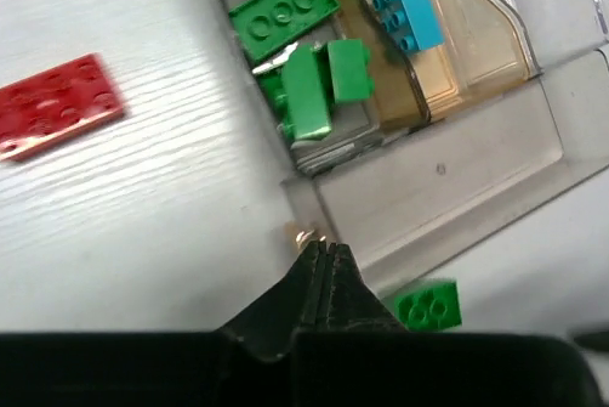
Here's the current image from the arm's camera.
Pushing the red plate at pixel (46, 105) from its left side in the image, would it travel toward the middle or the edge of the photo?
the middle
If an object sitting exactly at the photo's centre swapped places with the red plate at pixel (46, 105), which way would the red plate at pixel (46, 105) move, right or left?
right
